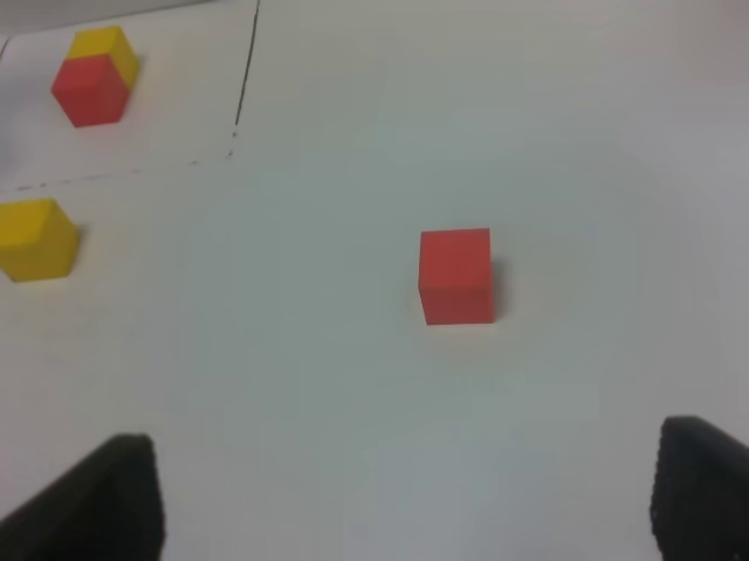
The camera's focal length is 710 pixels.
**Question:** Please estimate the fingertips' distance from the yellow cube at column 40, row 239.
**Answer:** 425 mm

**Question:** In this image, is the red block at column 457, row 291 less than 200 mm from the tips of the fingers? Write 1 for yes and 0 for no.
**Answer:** 0

